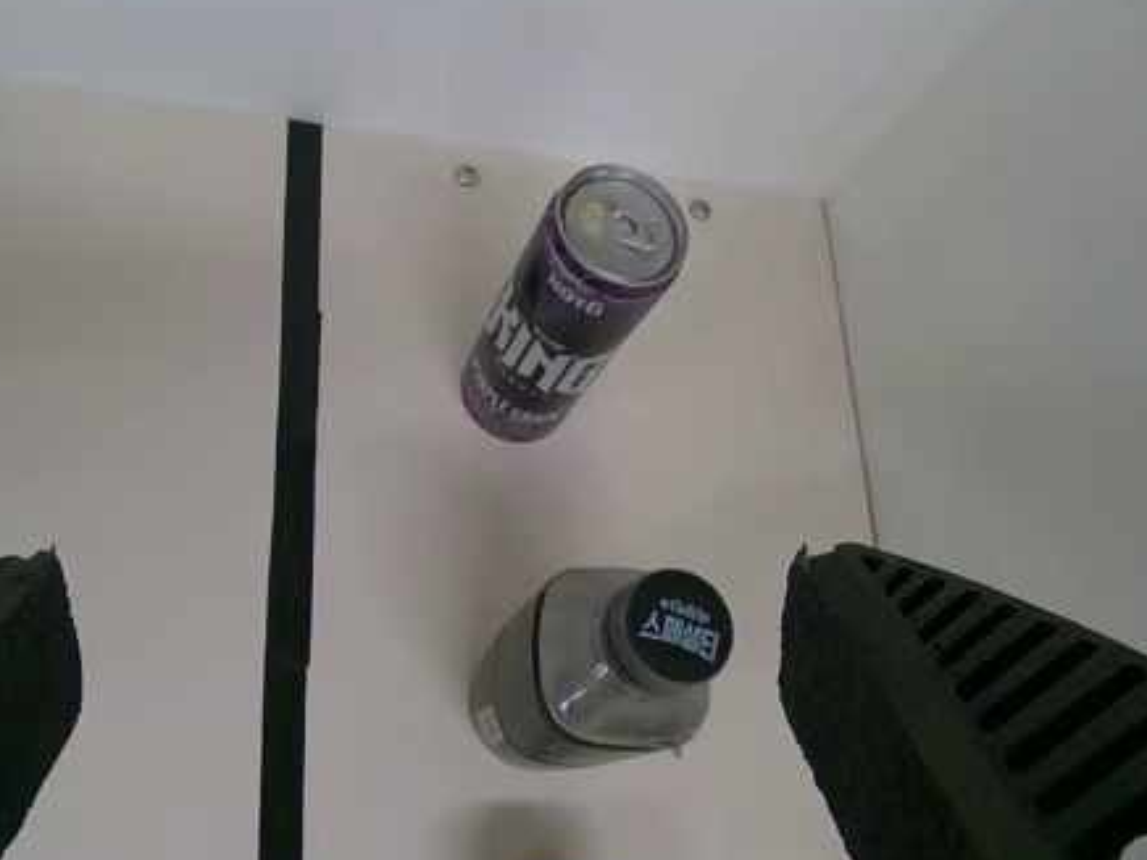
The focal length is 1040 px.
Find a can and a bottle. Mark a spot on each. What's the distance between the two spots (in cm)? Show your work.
Can: at (603, 251), depth ≈ 39.2 cm
Bottle: at (603, 664), depth ≈ 34.5 cm
Difference in the image plane ≈ 15.0 cm
Depth difference = 39.2 - 34.5 = 4.7 cm
Total distance = √(difference in the image plane² + depth difference²) = √(15.0² + 4.7²) = 15.7 cm
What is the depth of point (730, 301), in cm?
59.1
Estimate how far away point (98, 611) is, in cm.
44.3
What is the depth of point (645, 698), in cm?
34.3
